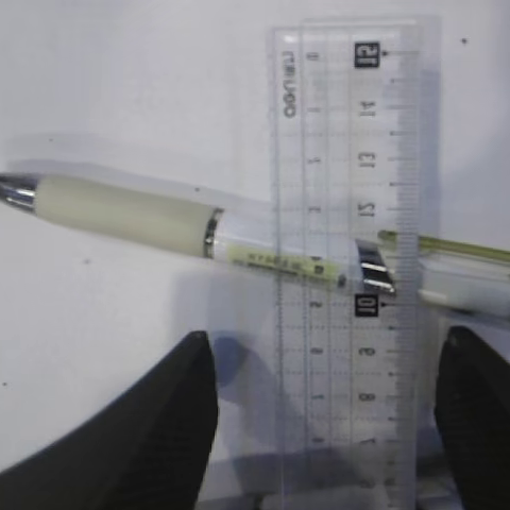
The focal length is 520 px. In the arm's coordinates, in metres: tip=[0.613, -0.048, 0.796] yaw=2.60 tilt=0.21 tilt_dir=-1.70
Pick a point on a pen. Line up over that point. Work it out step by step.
Pen: at (508, 287)
Going straight down, the gripper lands at: (324, 344)
Error right in the image ≈ 0.040 m
Error up in the image ≈ 0.016 m
Image right, in the arm's axes = (cos(yaw), sin(yaw)) = (cos(2.60), sin(2.60)) = (-0.857, 0.516)
Image up, in the arm's axes = (-sin(yaw), cos(yaw)) = (-0.516, -0.857)
Move = error right × image right + error up × image up = 0.040 × (-0.857, 0.516) + 0.016 × (-0.516, -0.857) = (-0.043, 0.007) m
Goal = tip + move = (0.613, -0.048) + (-0.043, 0.007) = (0.570, -0.041) m
Distance to move = √((-0.043)² + 0.007²) = 0.044 m
Lined up before moving (within 0.02 m)? 0.044 ≥ 0.02, so no
